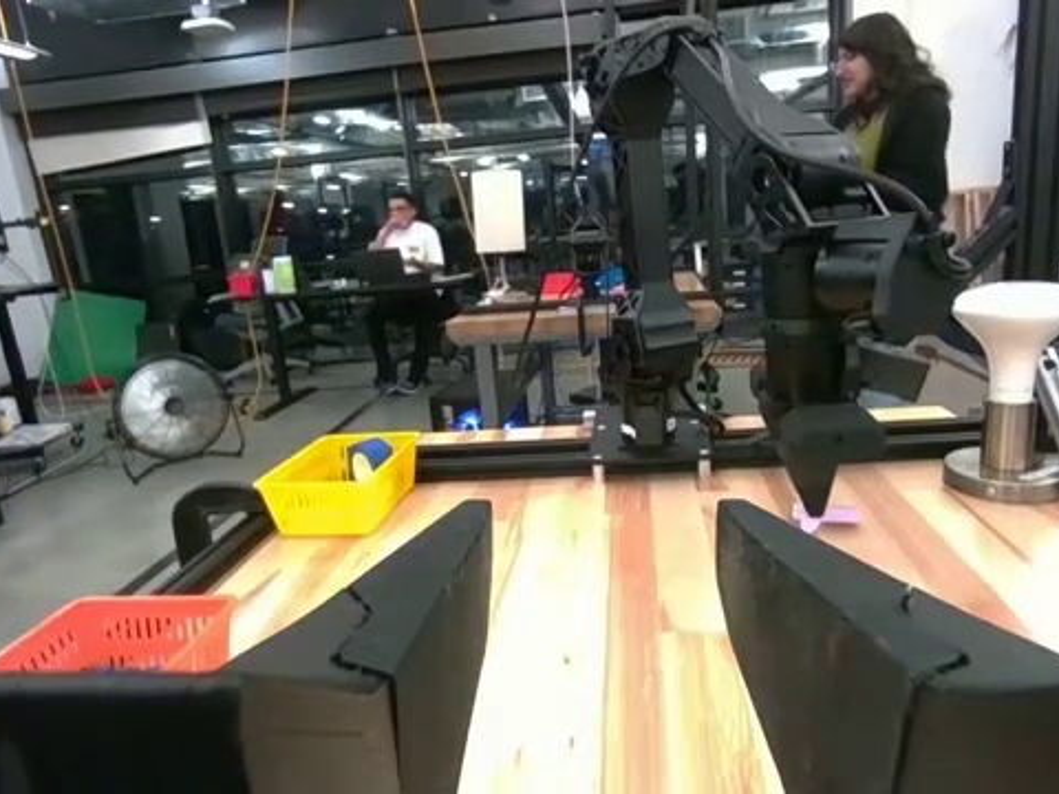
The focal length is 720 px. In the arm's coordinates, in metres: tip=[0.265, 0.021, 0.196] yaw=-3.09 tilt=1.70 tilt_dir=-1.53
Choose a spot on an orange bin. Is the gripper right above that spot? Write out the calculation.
Orange bin: at (137, 631)
Spot straight below the gripper: below the picture
Error right in the picture: about -0.278 m
Error up in the picture: about 0.297 m
Picture right, in the arm's axes = (cos(yaw), sin(yaw)) = (cos(-3.09), sin(-3.09)) = (-0.999, -0.052)
Picture up, in the arm's axes = (-sin(yaw), cos(yaw)) = (0.052, -0.999)
Move = error right * picture right + error up * picture up = -0.278 * (-0.999, -0.052) + 0.297 * (0.052, -0.999) = (0.293, -0.282) m
Target = tip + move = (0.265, 0.021) + (0.293, -0.282) = (0.558, -0.261) m
Distance to move = sqrt(0.293^2 + (-0.282)^2) = 0.407 m
Lined up (within 0.02 m)? 0.407 >= 0.02, so no
